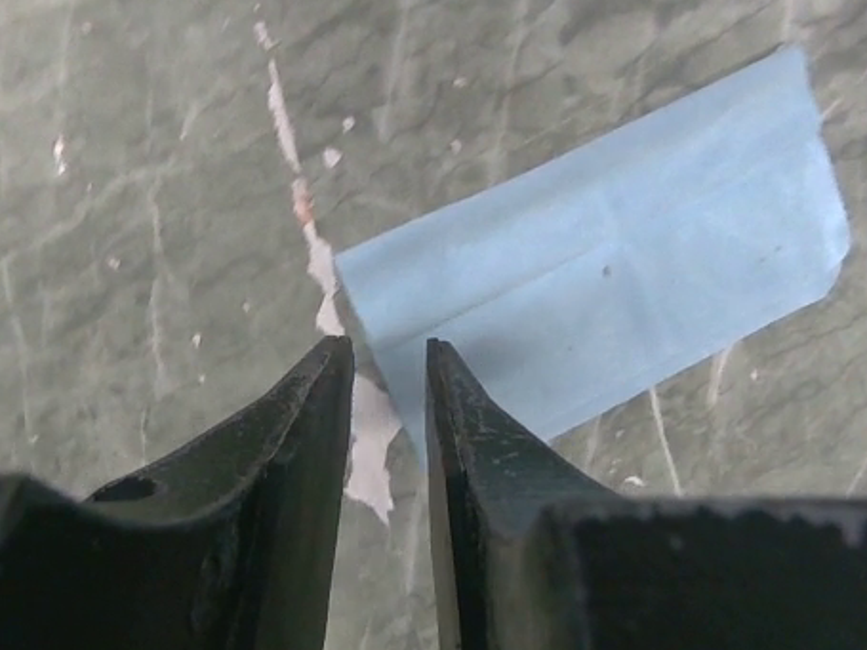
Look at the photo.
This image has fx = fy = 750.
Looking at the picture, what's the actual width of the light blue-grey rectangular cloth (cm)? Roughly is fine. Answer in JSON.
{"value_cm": 7}

